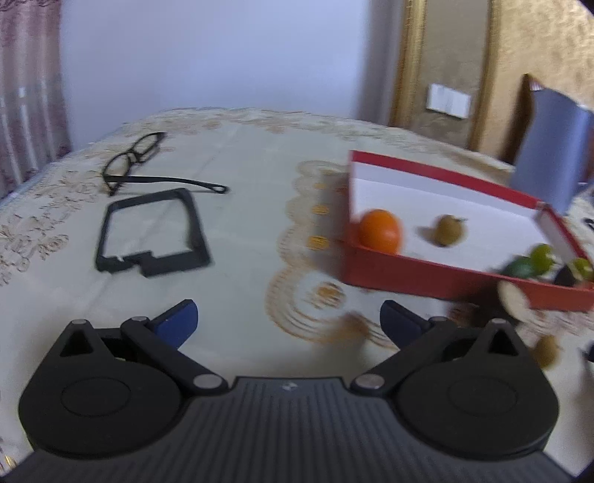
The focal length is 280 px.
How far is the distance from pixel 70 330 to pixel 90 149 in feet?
1.50

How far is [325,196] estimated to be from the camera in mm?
283

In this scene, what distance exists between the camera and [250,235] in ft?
0.72

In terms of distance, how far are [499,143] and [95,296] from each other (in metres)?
1.29

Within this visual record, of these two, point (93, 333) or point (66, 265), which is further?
point (66, 265)

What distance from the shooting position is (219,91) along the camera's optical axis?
793 mm

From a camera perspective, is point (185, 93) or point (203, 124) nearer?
point (203, 124)

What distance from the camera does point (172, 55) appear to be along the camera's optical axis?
703mm

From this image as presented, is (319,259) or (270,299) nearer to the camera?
(270,299)

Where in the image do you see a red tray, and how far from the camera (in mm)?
(416, 273), 164 mm

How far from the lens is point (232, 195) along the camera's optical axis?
0.27 metres

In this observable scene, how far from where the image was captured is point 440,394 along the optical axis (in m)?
0.05

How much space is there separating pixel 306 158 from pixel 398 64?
60.4 centimetres

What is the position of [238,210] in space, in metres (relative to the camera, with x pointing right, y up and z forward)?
(-0.047, 0.022, 0.250)

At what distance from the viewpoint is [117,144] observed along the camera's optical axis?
1.303 ft

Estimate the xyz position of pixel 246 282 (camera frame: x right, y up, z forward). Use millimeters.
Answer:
(-29, -32, 178)

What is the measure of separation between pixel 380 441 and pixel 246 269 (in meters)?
0.16

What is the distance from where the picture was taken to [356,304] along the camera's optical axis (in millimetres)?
170

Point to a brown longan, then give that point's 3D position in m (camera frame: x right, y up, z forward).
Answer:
[448, 231], at (0.138, 0.003, 0.213)
